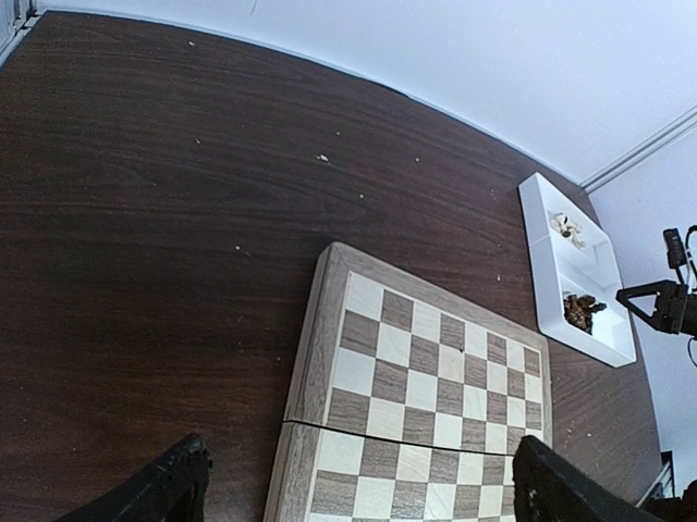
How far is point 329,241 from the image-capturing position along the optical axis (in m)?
0.323

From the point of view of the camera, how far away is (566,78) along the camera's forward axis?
1.692 ft

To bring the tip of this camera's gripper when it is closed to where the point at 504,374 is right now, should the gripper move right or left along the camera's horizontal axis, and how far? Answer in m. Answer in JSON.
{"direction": "right", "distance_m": 0.143}

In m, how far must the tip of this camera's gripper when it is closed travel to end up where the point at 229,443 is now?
0.160

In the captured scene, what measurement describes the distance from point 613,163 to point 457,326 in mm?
778

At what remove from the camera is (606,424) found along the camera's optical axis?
1.480 feet

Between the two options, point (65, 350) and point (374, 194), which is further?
point (374, 194)

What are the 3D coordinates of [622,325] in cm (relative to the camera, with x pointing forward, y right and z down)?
(54.5, 48.0, 9.8)

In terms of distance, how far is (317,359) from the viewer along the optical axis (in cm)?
24.4

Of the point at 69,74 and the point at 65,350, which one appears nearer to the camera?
the point at 65,350

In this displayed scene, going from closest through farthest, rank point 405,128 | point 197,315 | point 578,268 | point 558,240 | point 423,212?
point 197,315
point 423,212
point 405,128
point 558,240
point 578,268

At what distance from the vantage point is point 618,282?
0.581 metres

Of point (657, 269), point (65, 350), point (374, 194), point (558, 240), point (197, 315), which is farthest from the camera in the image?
point (657, 269)

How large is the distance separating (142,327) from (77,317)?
47mm

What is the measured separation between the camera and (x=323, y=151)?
36.5cm

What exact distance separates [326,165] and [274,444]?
26.1 centimetres

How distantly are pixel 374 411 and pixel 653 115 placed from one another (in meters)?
0.879

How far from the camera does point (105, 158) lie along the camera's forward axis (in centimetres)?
24.0

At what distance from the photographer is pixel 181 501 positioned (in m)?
0.077

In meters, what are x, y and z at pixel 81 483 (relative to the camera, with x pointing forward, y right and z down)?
(0.153, -0.169, 0.129)

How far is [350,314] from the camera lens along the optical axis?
0.273 meters

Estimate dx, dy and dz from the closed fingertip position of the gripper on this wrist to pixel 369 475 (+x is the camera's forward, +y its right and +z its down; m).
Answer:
(0.133, 0.006, 0.088)

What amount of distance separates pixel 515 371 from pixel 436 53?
0.443 meters

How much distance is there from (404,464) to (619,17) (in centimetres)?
69.0

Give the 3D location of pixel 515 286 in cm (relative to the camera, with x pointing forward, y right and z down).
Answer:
(44.5, 20.3, 1.9)

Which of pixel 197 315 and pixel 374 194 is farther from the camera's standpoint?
pixel 374 194

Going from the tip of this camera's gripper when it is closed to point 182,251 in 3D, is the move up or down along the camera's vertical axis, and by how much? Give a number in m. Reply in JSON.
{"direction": "up", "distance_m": 0.068}
